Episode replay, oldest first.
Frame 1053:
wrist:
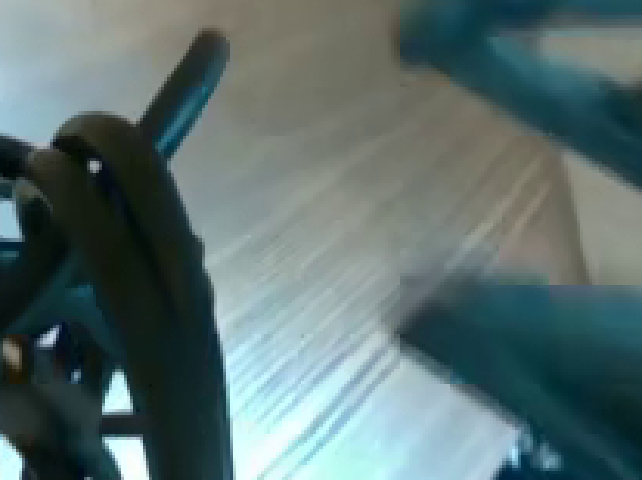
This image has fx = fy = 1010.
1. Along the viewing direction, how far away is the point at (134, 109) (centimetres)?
47.7 centimeters
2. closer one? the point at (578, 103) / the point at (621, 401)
The point at (621, 401)
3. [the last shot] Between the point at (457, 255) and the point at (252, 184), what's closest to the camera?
The point at (252, 184)
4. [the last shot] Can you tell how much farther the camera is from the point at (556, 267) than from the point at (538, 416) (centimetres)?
72.4 centimeters
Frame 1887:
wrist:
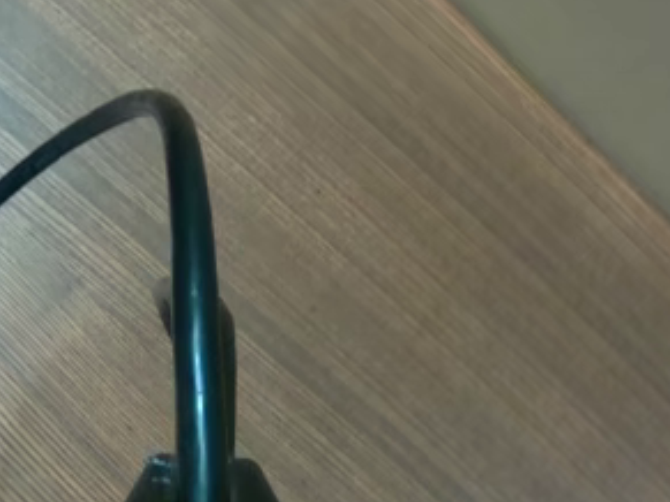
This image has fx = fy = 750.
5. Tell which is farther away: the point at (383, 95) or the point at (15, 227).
The point at (383, 95)
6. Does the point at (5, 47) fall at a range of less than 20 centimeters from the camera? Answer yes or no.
No
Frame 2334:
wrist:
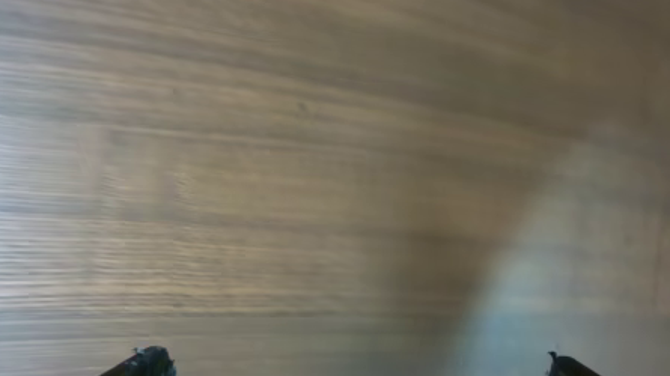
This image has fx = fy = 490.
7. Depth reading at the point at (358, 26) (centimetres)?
35.0 centimeters
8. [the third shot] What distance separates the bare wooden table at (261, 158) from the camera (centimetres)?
31.9 centimeters
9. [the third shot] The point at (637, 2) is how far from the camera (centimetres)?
45.9 centimeters
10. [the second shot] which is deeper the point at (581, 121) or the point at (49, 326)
The point at (581, 121)
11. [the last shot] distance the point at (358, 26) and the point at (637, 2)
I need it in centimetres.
30.5 centimeters
